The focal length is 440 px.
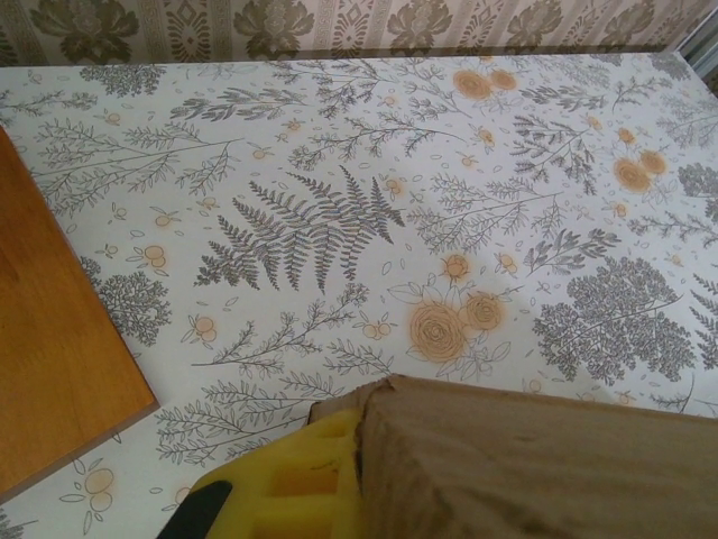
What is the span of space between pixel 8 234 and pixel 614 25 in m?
0.620

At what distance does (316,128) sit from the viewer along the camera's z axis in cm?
36.1

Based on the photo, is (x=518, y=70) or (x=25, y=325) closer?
(x=25, y=325)

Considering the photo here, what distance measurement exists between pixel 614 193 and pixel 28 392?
469 mm

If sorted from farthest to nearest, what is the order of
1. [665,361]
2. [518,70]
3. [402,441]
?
[518,70]
[665,361]
[402,441]

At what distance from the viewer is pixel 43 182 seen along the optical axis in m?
0.285

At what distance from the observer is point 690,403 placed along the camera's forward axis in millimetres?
326

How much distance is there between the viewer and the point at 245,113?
0.350 meters

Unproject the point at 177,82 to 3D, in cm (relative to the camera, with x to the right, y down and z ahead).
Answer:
(-14.9, -15.1, 34.8)

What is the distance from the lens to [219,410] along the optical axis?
250 millimetres

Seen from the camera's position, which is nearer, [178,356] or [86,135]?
[178,356]

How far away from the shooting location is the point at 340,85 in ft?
1.277

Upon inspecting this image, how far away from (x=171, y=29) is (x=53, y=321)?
0.249 m

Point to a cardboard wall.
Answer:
[539, 460]

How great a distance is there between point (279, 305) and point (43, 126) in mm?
212

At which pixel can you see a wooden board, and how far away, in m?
[56,359], 0.226 m

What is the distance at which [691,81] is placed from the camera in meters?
0.536

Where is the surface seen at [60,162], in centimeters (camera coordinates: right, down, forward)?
(-20.6, -7.3, 29.4)

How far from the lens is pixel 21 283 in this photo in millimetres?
238
